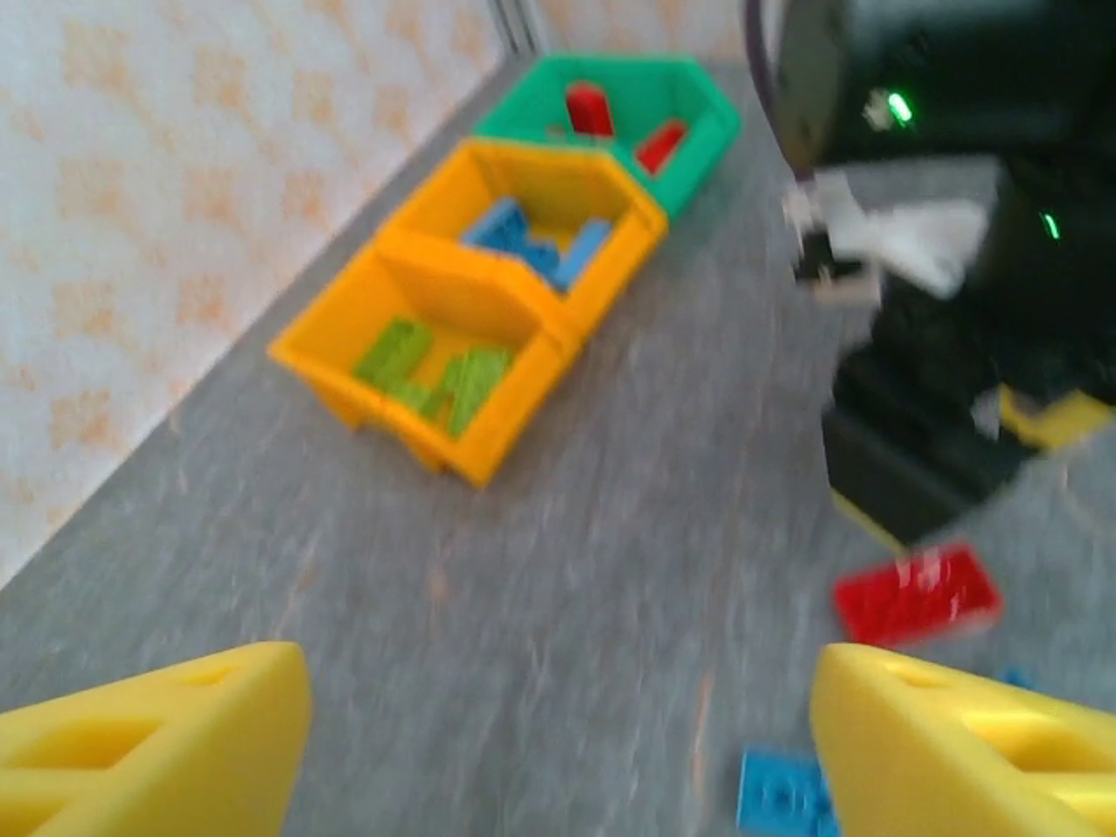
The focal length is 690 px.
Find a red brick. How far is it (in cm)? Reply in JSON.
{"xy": [916, 595], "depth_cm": 31.4}
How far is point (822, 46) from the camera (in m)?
0.169
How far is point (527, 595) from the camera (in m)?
0.396
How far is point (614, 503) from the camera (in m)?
0.413
